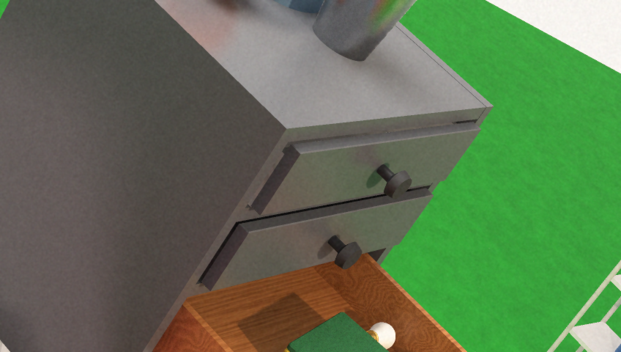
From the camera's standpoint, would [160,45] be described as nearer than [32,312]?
Yes

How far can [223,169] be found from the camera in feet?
3.94

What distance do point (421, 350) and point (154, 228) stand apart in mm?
367

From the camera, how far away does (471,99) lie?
144.2 cm

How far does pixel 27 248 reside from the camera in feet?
4.37

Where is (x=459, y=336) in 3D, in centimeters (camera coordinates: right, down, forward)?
(37.6, 40.6, 377.0)

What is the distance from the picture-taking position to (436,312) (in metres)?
3.81

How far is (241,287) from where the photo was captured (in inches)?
57.07

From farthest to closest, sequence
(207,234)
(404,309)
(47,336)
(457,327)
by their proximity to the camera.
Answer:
1. (457,327)
2. (404,309)
3. (47,336)
4. (207,234)

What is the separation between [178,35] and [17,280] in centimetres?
28.9

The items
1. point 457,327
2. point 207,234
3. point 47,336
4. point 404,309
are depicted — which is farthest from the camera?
point 457,327

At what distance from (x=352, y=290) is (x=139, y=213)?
1.127 ft

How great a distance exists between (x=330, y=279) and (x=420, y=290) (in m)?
2.34

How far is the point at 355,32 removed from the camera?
1338 millimetres

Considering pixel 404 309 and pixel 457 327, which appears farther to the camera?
pixel 457 327

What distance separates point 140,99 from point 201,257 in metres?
0.14

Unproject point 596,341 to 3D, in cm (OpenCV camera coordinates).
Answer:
(64.5, 37.3, 337.0)

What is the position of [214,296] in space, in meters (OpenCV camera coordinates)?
(-0.091, 0.114, 1.410)

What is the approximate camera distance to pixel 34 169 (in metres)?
1.32

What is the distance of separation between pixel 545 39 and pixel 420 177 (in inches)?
195.60

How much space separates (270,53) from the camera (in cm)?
126.9

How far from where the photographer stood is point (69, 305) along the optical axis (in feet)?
4.30
